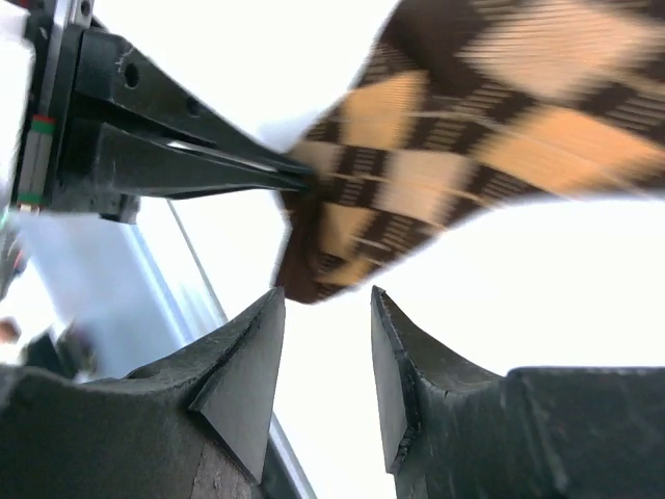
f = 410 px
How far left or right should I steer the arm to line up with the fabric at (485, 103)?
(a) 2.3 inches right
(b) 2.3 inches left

a

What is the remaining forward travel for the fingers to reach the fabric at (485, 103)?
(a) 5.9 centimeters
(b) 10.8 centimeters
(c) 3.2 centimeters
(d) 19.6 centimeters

a

